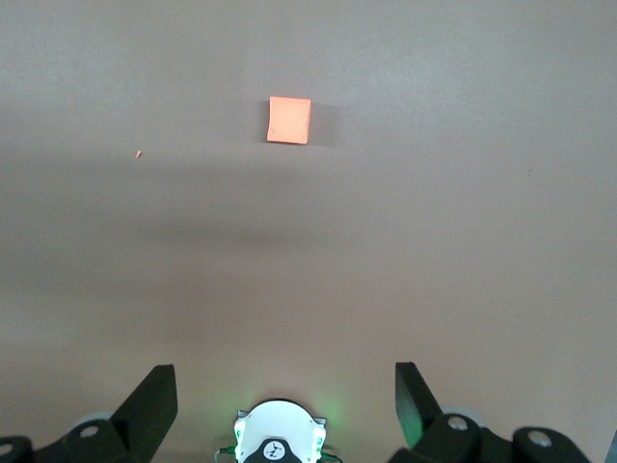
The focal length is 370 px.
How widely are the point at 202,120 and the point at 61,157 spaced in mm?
260

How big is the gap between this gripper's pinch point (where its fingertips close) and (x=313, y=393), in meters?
0.652

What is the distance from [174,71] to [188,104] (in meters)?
0.052

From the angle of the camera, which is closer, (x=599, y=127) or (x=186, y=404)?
(x=599, y=127)

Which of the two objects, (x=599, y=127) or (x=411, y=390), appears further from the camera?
(x=599, y=127)

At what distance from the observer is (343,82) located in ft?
1.910

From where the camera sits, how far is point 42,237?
0.680m

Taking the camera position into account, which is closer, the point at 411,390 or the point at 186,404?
the point at 411,390

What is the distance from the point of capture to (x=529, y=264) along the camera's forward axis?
658mm

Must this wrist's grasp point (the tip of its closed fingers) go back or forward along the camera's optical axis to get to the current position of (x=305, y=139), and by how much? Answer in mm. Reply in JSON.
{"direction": "forward", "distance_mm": 388}

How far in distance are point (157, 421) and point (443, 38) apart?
2.012 feet

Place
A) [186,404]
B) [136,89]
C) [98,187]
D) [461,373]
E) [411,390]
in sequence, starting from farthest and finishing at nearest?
[186,404] → [461,373] → [98,187] → [136,89] → [411,390]

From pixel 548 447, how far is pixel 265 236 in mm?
590

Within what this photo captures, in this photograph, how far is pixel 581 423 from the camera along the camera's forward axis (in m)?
0.754

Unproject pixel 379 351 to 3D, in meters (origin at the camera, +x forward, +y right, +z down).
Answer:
(0.723, 0.133, 0.230)

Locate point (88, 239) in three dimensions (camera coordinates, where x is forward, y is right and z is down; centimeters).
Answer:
(67.8, -40.8, 1.2)

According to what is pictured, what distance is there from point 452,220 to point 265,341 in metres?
0.415

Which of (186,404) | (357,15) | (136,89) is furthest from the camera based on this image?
(186,404)

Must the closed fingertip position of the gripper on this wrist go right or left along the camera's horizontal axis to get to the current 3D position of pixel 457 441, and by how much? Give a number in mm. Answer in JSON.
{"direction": "right", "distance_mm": 49}

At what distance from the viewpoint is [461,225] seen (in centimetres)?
64.2

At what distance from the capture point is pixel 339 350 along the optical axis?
2.383 feet

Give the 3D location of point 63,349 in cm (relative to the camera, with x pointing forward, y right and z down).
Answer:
(75.2, -50.4, 23.7)

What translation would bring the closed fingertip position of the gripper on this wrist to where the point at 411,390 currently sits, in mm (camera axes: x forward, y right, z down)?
(-39, 45, -7)

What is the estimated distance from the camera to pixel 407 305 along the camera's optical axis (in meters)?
0.691

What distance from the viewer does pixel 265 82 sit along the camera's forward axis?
0.587 metres

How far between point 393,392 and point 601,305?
416 mm

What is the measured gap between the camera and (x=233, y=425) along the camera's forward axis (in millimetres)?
792
